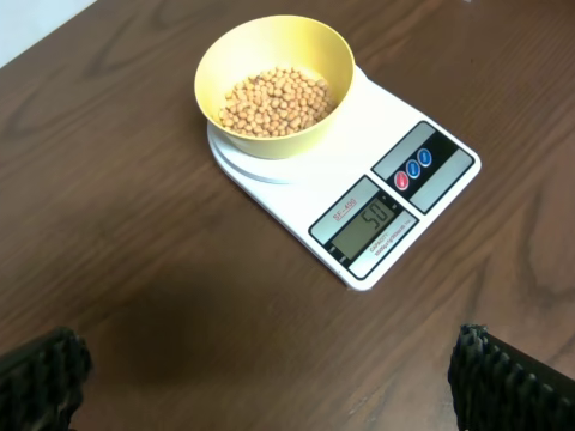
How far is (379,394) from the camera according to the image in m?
0.261

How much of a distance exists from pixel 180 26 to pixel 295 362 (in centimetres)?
38.6

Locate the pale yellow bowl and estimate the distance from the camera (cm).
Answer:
(276,79), 32.9 cm

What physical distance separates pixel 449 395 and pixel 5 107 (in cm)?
50.2

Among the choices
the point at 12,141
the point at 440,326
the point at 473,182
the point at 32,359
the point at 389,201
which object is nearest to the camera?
the point at 32,359

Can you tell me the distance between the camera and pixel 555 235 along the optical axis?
0.301m

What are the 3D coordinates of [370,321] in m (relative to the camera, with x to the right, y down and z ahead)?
(0.060, 0.076, 0.282)

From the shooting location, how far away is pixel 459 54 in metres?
0.389

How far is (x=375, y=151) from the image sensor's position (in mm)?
320

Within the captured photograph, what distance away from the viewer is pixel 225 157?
31.5 centimetres

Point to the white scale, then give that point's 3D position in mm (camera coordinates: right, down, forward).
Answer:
(347, 184), at (47, -24, 309)

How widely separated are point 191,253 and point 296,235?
0.090 meters

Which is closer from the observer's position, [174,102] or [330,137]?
[330,137]

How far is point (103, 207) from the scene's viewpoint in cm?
34.3

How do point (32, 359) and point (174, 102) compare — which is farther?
point (174, 102)

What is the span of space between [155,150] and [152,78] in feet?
0.316

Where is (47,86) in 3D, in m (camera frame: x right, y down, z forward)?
(-0.267, -0.143, 0.419)

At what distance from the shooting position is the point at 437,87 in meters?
0.373

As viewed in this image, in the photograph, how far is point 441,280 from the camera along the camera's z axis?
0.292 metres
